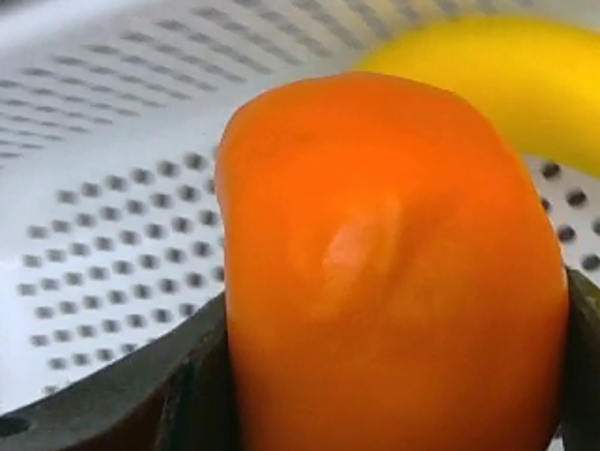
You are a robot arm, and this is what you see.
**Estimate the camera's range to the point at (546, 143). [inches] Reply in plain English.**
The point at (546, 143) lies at roughly 7.1 inches from the camera.

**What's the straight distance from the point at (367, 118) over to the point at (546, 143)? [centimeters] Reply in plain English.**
From the point at (367, 118) to the point at (546, 143) it is 8.7 centimeters.

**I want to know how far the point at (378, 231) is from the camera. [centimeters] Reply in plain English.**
From where the picture was taken, the point at (378, 231) is about 10.0 centimeters away.

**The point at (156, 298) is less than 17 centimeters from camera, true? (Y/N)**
N

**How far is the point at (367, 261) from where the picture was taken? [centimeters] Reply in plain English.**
The estimated depth of the point at (367, 261) from the camera is 10.0 centimeters.

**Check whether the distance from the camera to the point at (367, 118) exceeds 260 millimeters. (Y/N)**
N

